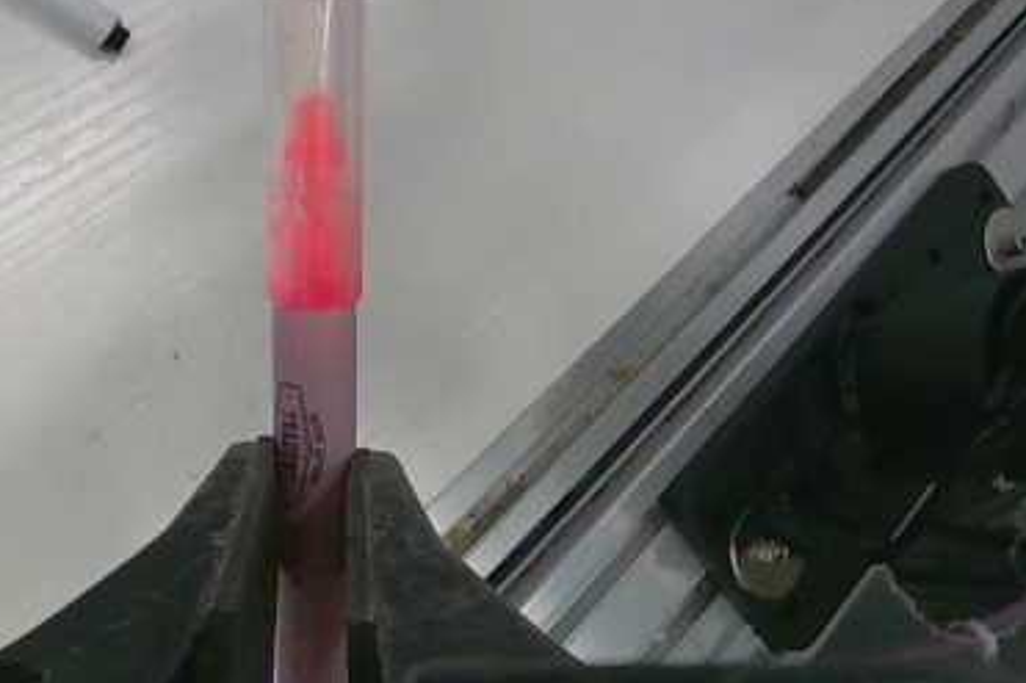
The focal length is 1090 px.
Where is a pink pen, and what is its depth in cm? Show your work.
Position in the image: (311, 26)
Edges: (275, 412), (355, 412)
Size in the image = 355 - 275 = 80 px
Actual size ≈ 1.0 cm
Depth = focal length * actual size / size in the image = 1090 * 1.0 / 80 = 13.6 cm
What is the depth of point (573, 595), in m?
0.325
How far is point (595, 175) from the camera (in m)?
0.347
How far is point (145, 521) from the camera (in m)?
0.276
